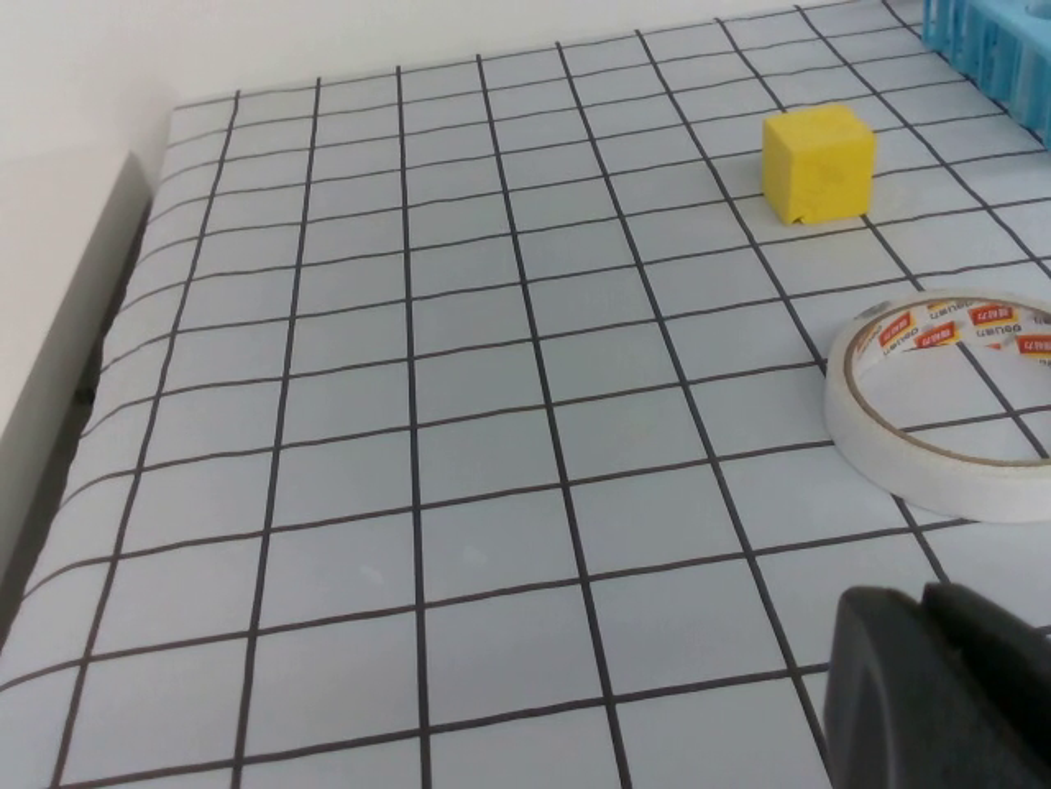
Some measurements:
Q: how wide the yellow cube is?
Options: 3.5 cm | 2.5 cm | 5.0 cm
A: 5.0 cm
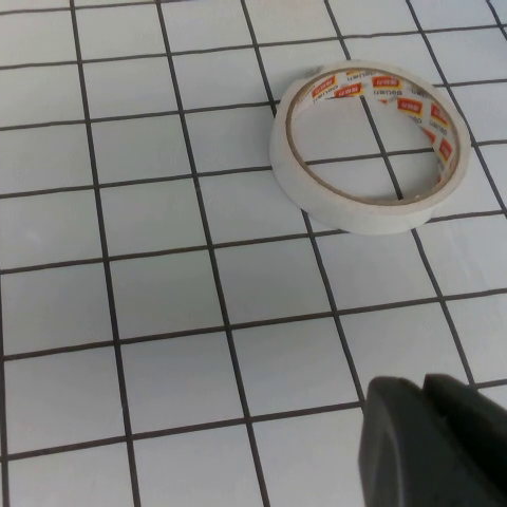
Q: how wide the tape roll is?
Options: 15.7 cm | 9.8 cm
A: 9.8 cm
